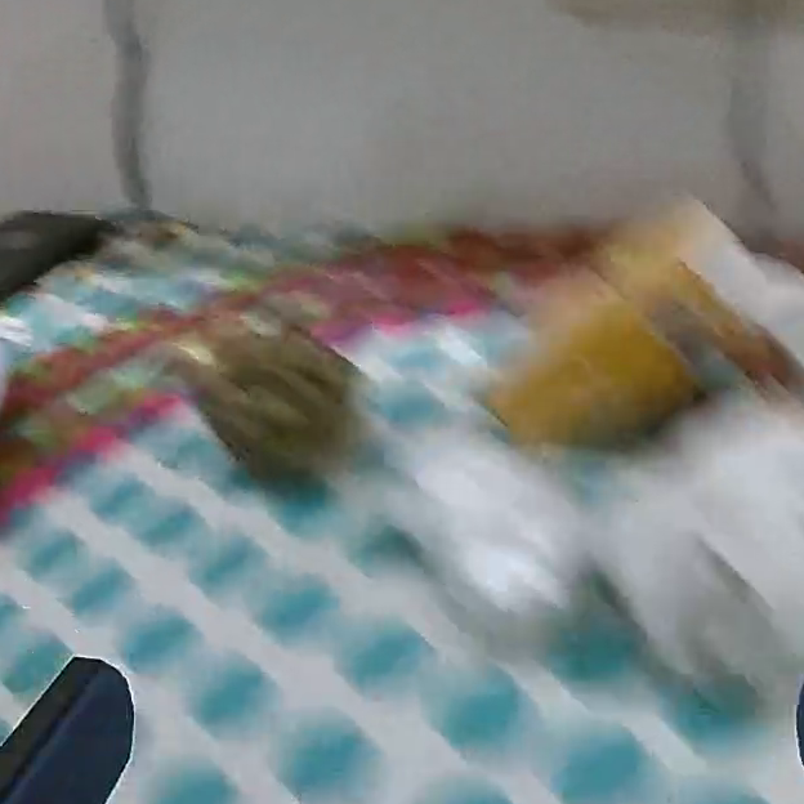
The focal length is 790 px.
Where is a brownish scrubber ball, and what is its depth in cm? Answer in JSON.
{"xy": [269, 389], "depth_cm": 24.4}
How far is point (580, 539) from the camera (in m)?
0.19
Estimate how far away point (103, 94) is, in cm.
46.1
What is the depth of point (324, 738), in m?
0.18
